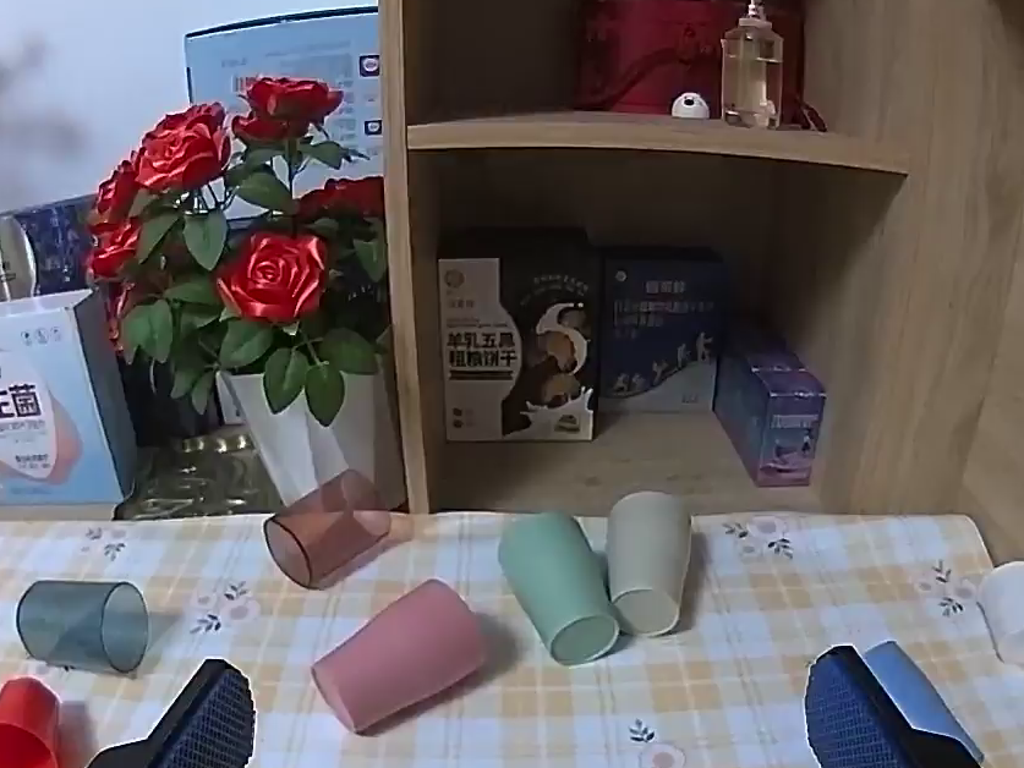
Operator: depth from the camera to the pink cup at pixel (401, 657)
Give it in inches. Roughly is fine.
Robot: roughly 19 in
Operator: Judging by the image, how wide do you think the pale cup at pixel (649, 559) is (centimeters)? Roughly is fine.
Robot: roughly 6 cm
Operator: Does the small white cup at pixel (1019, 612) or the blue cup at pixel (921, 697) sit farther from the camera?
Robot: the small white cup
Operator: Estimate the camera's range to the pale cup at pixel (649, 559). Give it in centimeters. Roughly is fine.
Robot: roughly 56 cm
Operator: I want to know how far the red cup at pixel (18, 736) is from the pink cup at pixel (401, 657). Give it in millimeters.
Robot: roughly 288 mm
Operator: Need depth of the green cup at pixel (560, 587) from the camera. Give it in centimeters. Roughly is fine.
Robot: roughly 53 cm
